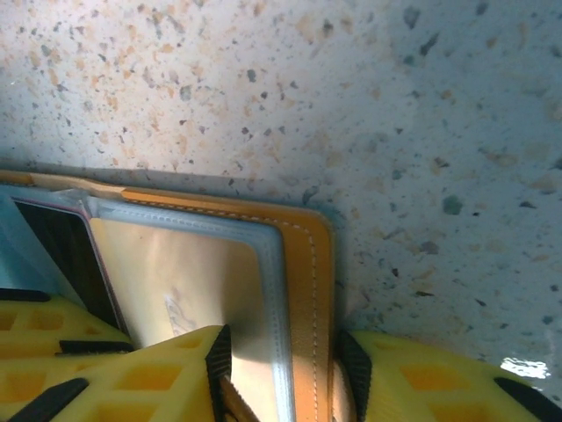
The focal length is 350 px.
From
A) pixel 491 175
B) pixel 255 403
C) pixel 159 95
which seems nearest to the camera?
pixel 491 175

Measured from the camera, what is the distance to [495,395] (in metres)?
0.057

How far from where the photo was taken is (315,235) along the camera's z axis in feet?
0.240

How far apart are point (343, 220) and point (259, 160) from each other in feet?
0.076

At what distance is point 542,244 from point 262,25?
0.066 m

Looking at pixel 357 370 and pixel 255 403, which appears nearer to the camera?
pixel 357 370

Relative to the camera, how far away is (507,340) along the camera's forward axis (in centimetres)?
7.2

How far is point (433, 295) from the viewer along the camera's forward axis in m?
0.074

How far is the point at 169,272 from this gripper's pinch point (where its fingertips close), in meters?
0.038

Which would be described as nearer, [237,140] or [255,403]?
[237,140]

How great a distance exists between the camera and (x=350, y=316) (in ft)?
0.282

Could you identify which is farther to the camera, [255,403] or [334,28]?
[255,403]

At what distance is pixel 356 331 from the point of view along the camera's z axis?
0.085 m

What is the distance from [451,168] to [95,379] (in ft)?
0.251

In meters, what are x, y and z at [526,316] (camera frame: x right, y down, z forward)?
(0.049, 0.020, 0.068)

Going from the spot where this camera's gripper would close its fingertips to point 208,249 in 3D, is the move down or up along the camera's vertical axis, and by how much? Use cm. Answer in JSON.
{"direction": "up", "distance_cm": 2.6}

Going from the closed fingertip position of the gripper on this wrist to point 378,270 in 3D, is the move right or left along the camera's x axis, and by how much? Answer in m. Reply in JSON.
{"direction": "right", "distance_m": 0.020}

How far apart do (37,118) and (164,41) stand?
0.057 metres

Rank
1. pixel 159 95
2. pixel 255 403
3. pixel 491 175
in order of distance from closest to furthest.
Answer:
pixel 491 175, pixel 159 95, pixel 255 403

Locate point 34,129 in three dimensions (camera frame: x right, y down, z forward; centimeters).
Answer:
(-7.8, -2.7, 10.7)

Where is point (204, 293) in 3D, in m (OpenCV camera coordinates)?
(-0.021, 0.021, 0.093)

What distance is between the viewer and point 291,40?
0.065 metres

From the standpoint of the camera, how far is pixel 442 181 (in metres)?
0.064

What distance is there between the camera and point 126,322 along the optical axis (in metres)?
0.118

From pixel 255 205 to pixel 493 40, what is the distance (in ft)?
0.175

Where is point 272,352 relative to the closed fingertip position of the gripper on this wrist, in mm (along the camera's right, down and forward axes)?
(-4, 2, -1)
